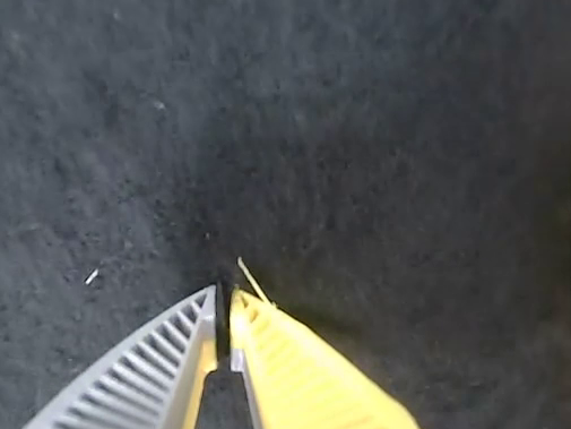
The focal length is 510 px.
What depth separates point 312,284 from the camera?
11.1 centimetres

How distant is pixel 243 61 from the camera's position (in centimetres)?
9.1

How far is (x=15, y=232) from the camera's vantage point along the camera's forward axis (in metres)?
0.10

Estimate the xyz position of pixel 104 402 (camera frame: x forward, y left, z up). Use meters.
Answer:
(0.085, 0.031, -0.032)

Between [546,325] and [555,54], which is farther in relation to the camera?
[546,325]

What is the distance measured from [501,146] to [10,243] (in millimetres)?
99

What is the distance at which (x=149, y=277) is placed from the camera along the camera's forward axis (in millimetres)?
109

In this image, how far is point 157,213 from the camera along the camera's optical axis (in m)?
0.10

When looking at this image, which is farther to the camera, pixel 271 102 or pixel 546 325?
pixel 546 325

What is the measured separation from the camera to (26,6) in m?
0.09

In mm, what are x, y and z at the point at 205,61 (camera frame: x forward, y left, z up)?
(91, 14, 27)

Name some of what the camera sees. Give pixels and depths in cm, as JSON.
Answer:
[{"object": "black cloth", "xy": [71, 130], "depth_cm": 9.5}]

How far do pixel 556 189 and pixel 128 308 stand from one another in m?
0.09

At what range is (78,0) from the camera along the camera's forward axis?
0.09 m

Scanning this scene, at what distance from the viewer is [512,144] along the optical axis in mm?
100

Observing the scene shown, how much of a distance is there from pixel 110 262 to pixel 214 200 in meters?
0.03

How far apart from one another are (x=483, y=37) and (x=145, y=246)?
0.07 m
